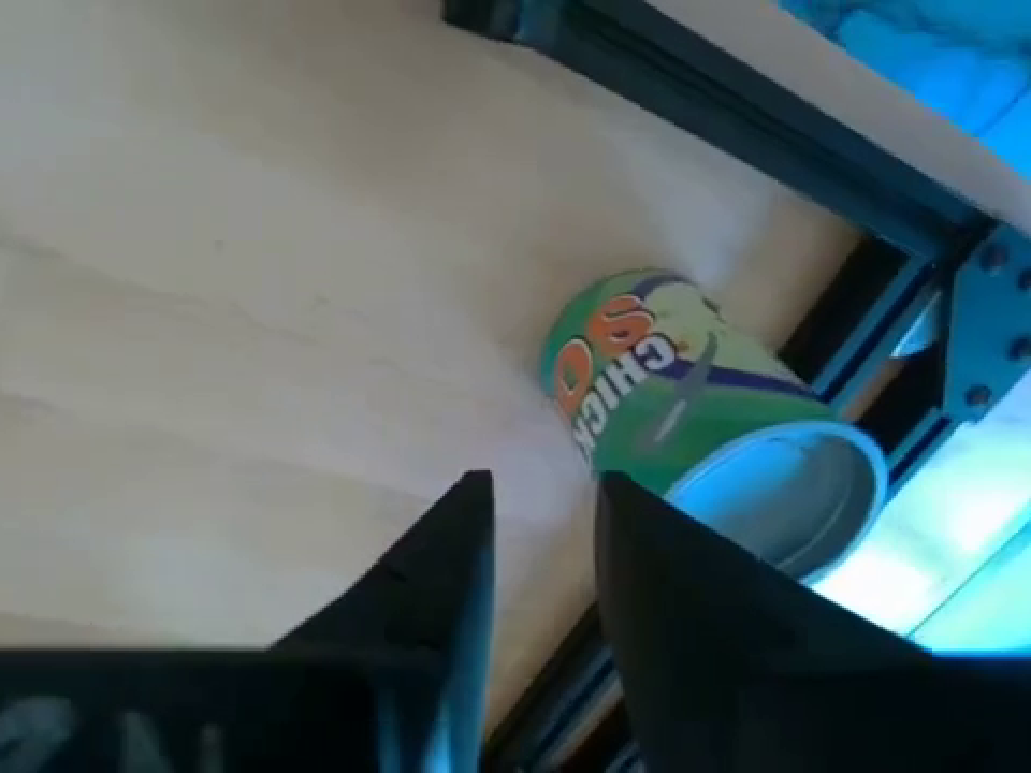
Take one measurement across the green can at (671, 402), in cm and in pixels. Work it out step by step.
True size ≈ 10.4 cm
Opposite edges: (563, 308), (844, 554)
Size in the image = sqrt((844 - 563)^2 + (554 - 308)^2) = 373 px
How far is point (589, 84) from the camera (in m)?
0.18
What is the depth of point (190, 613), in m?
0.26
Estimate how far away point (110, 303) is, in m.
0.19
